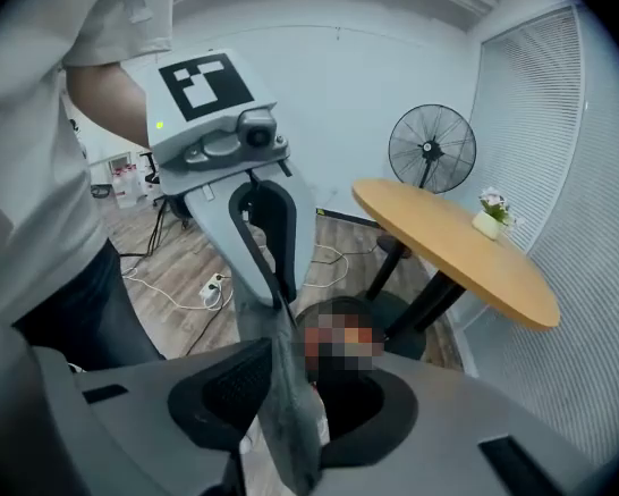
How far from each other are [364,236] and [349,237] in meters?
0.209

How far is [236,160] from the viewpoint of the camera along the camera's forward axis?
0.111 m

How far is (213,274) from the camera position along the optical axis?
3.576 ft

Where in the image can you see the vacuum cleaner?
[341,307]

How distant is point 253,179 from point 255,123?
4.3 centimetres

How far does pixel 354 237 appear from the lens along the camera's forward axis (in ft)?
6.141

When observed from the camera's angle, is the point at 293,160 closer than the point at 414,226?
No

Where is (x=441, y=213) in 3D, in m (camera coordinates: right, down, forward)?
(0.525, -0.138, 0.593)

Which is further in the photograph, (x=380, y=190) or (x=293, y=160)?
(x=293, y=160)

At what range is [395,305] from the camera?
113.1 centimetres

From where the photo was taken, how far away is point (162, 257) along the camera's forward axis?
3.658 feet

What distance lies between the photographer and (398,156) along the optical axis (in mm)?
1434

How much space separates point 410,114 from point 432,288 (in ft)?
4.950

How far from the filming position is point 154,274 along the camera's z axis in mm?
967

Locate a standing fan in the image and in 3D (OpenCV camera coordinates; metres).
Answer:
(432, 149), at (1.091, -0.869, 1.240)

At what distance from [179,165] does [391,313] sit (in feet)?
4.194

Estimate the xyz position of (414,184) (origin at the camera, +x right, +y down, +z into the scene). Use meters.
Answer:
(1.014, -0.614, 1.489)

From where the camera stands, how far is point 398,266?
1.590m

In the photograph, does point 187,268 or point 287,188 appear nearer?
point 287,188
